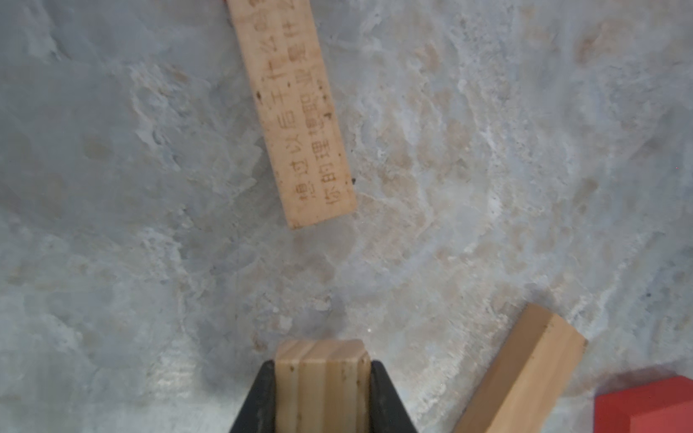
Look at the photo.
How much distance separates the camera from the short tan building block seen at (x=321, y=396)? -> Approximately 8 cm.
At what distance from the camera does the engraved tan block seen at (x=294, y=93) appear? -> Approximately 9 cm.
the depth at point (x=150, y=203)? -> Approximately 9 cm.
i need the depth for point (x=39, y=114) -> Approximately 8 cm.
I want the depth gap: how far behind point (x=36, y=328) is point (x=480, y=55)? -> Approximately 4 cm.
